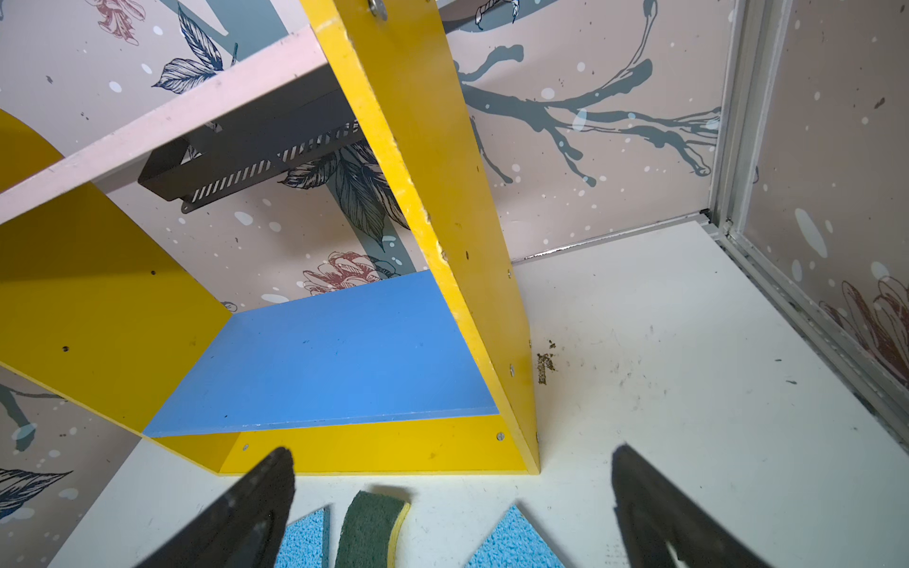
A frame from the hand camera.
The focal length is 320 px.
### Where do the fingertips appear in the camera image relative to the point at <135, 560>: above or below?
above

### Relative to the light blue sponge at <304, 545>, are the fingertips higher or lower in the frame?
higher

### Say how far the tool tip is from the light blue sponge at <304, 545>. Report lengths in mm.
413 mm

